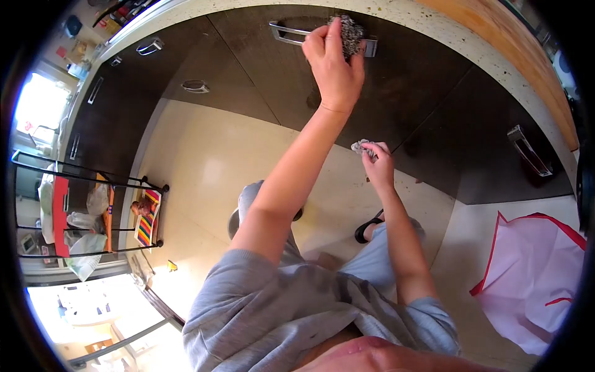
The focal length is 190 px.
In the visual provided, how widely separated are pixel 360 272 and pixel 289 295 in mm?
301

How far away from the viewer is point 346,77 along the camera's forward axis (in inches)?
8.11

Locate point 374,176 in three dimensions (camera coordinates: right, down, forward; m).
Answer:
(0.160, -0.028, 0.395)

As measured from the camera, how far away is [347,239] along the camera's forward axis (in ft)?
2.716

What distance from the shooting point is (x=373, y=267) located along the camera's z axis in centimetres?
42.3

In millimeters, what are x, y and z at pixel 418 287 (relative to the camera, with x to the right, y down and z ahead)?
(216, 179, 267)

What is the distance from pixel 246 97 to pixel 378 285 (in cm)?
80.9

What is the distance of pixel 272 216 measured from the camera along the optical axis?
0.272m

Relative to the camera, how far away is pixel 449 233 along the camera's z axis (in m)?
0.689

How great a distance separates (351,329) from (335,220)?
70.6 centimetres

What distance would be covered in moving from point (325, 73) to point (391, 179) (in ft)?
0.902

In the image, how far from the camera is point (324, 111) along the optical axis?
25.8cm

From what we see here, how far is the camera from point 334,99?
0.237m

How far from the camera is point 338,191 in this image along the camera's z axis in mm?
888

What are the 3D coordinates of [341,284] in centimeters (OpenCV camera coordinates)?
(6.8, 16.3, 29.2)

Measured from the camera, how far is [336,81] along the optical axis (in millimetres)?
210
